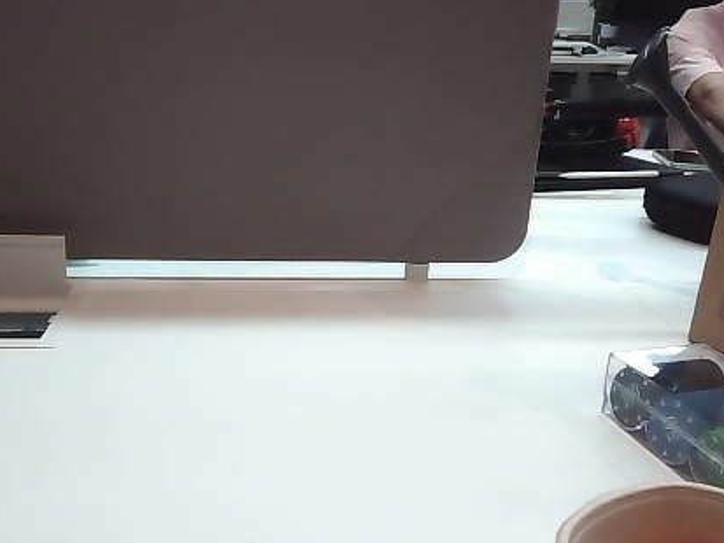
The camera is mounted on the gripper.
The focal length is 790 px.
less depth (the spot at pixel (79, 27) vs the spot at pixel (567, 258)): The spot at pixel (79, 27).
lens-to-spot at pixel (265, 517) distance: 41.4 centimetres.
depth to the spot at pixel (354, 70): 69.5 centimetres.
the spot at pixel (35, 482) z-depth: 43.2 centimetres.
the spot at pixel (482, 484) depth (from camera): 45.6 centimetres.
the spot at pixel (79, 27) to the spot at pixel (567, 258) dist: 54.3 centimetres.
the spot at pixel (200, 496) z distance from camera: 42.9 centimetres.
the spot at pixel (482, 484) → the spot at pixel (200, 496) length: 15.9 centimetres.
